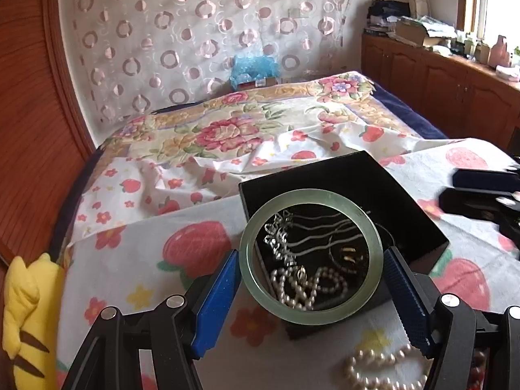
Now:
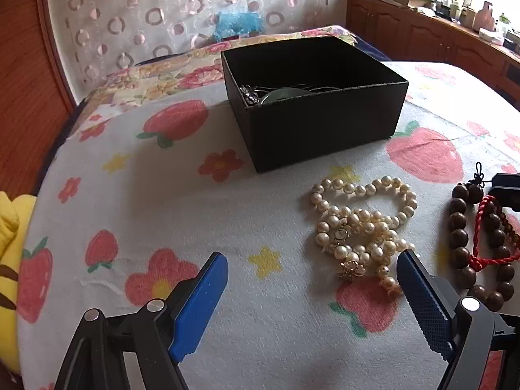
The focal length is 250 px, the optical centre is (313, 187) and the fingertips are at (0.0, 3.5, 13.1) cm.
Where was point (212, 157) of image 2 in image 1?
[243, 315]
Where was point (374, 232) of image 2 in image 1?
out of view
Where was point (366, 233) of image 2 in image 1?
out of view
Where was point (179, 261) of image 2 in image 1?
out of view
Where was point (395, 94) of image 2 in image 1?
[435, 256]
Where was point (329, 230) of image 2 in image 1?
out of view
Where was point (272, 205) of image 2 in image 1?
[308, 375]
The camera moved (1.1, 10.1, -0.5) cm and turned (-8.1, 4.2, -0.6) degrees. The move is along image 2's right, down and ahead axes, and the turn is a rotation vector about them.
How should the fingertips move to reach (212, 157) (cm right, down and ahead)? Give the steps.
Match in image 1: (243, 315)
Lens distortion: too large to triangulate
Depth ≈ 19.1 cm
Right of the camera ≈ -8.2 cm
Down from the camera ≈ -2.4 cm
Offset = (right, down, depth) − fingertips = (-8.2, -2.4, 19.1) − (0.0, 3.5, 13.1) = (-8.2, -5.9, 6.0) cm
Would closing now pinch that exact spot? no
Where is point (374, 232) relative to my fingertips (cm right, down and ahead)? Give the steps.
Match in image 1: out of view, so can't triangulate
Depth ≈ 14.1 cm
Right of the camera ≈ 3.6 cm
Down from the camera ≈ 2.6 cm
Offset = (right, down, depth) − fingertips = (3.6, 2.6, 14.1) − (0.0, 3.5, 13.1) = (3.6, -0.9, 1.0) cm
Would closing now pinch that exact spot? maybe
